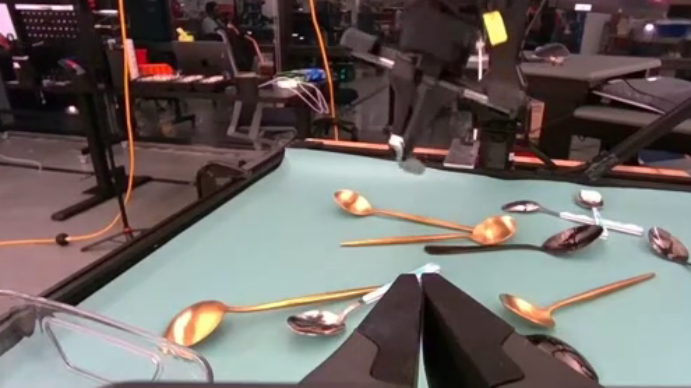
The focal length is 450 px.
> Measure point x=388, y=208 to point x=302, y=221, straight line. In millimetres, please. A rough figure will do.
Roughly 120 mm
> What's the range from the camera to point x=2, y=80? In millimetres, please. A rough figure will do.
Roughly 3973 mm
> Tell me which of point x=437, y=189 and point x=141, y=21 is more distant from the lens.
Point x=141, y=21
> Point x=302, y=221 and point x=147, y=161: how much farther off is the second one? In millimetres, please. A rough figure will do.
Roughly 3115 mm
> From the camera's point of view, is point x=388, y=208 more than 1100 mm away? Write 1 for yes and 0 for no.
0
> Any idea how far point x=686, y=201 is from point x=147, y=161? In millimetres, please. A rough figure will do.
Roughly 3703 mm
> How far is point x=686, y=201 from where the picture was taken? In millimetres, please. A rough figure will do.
Roughly 627 mm
